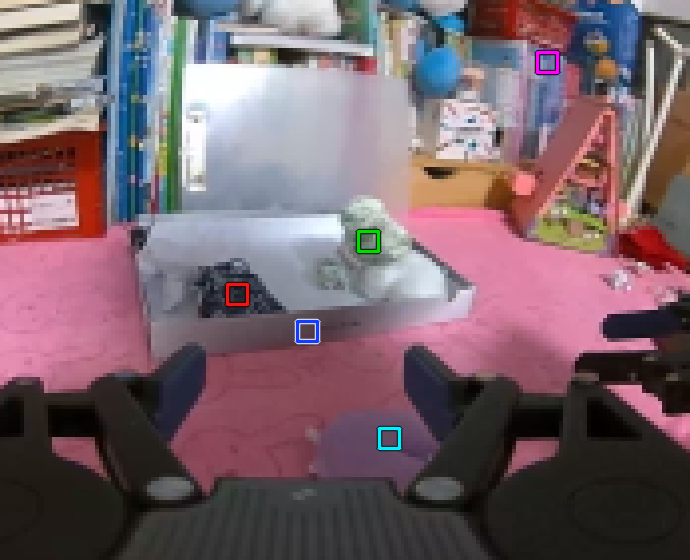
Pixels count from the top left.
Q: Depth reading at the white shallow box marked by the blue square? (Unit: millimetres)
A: Roughly 366 mm from the viewpoint.
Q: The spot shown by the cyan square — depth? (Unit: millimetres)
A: Depth: 249 mm.
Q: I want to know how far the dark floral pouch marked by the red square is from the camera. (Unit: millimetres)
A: Somewhere near 372 mm.
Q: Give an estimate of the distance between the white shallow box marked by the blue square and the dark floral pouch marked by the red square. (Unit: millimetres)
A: My estimate is 66 mm.
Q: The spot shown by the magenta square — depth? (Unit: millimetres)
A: 760 mm, roughly.
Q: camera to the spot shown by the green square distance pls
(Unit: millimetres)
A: Depth: 430 mm.
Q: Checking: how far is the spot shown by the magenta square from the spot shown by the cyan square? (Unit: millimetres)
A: It comes to 814 mm.
